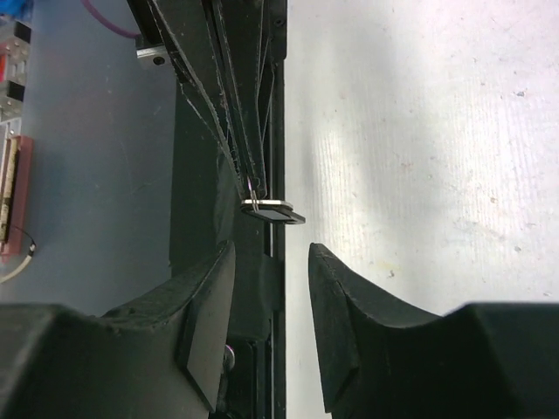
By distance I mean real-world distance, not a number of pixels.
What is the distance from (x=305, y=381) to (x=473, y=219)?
8.48 inches

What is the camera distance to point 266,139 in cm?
39.3

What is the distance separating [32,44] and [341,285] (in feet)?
2.627

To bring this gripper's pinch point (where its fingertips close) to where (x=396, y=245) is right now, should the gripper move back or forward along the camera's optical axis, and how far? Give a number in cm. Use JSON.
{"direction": "forward", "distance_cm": 16.5}

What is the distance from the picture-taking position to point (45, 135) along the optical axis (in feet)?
1.904

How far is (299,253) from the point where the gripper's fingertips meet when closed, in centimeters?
20.8

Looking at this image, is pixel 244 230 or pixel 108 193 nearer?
pixel 244 230

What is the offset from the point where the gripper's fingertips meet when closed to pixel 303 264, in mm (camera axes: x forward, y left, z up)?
(200, -29, -39)

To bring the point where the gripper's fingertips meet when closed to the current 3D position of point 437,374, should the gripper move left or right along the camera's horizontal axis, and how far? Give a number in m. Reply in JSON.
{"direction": "right", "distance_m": 0.022}

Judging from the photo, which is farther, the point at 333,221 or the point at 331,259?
the point at 333,221

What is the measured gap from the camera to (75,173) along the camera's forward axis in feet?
1.745

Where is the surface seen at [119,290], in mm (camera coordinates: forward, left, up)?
(456, 211, -109)

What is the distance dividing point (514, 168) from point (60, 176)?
1.985ft

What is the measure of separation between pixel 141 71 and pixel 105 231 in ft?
0.787

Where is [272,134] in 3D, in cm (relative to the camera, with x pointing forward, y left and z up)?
(38.9, 0.5, 8.3)

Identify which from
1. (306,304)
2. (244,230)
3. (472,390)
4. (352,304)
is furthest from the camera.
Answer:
(244,230)

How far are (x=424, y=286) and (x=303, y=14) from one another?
0.323 meters

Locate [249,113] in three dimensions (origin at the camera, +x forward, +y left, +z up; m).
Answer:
(0.140, 0.011, 0.039)

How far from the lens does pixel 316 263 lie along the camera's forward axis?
12.1 cm

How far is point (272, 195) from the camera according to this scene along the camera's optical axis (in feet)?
1.241

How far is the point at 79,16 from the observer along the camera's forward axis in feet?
1.953

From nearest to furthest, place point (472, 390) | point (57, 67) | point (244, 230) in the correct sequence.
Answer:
point (472, 390), point (244, 230), point (57, 67)

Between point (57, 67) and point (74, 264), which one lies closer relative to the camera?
point (74, 264)

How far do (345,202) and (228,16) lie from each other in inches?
9.43

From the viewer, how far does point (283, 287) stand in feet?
1.183

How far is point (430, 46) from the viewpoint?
327 mm

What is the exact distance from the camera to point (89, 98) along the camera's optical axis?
547 mm
